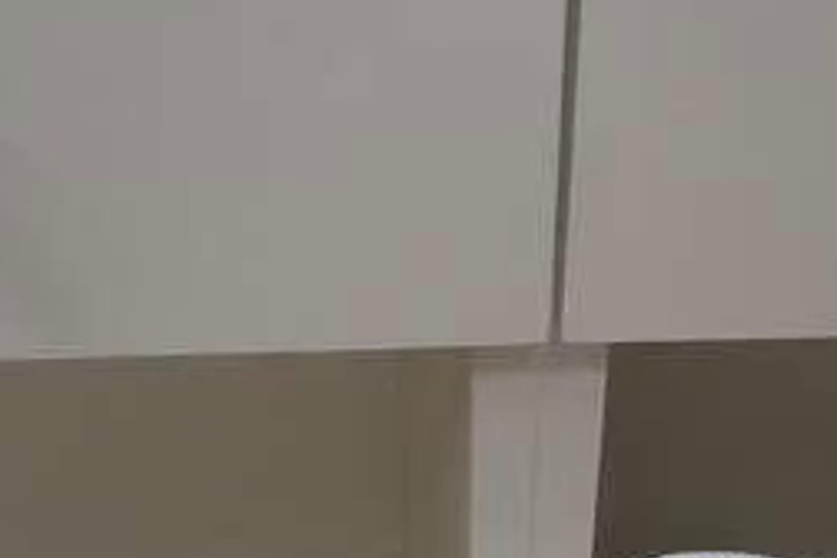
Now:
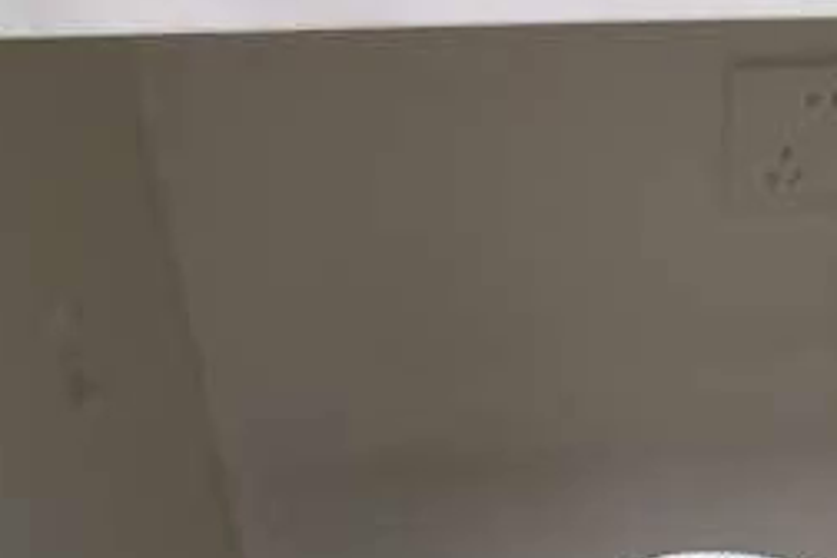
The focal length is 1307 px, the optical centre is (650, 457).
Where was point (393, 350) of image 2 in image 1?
[617, 451]
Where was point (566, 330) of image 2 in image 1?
[753, 436]
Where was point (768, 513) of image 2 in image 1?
out of view
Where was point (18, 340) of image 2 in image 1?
hidden
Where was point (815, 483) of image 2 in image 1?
out of view
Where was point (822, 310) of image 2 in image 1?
out of view
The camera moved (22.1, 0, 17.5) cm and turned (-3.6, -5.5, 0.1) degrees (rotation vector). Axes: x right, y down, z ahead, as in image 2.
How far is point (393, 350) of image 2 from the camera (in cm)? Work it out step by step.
Same point in image 1: (617, 451)
Lens distortion: small
Without the rotation = (617, 451) rotated by (3.6, 5.5, -0.1) degrees = (743, 369)
Parallax in x = 743 - 393 = 350 px
Pixels from centre = 743 - 650 = 93 px
Depth = (focal length * move right - pixels from centre * move ahead) / parallax = (1307 * 22.1 - 93 * 17.5) / 350 = (28884.7 - 1627.5) / 350 = 27257.2 / 350 = 77.9 cm
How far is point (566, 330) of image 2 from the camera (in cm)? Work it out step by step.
Same point in image 1: (753, 436)
Lens distortion: small
Without the rotation = (753, 436) rotated by (3.6, 5.5, -0.1) degrees = (881, 353)
Parallax in x = 881 - 566 = 315 px
Pixels from centre = 881 - 650 = 231 px
Depth = (focal length * move right - pixels from centre * move ahead) / parallax = (1307 * 22.1 - 231 * 17.5) / 315 = (28884.7 - 4042.5) / 315 = 24842.2 / 315 = 78.9 cm
